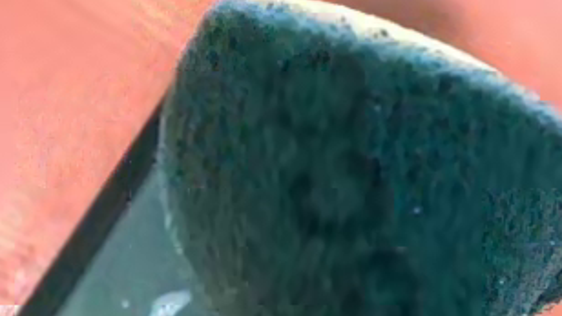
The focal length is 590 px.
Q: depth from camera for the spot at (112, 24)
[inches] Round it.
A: 14
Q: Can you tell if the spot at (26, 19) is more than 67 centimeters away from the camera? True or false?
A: False
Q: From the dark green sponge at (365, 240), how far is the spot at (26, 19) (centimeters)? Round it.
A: 32
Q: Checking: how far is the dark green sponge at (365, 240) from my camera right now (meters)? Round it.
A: 0.06
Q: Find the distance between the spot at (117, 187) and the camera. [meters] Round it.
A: 0.32
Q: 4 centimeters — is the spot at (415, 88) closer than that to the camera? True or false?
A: False
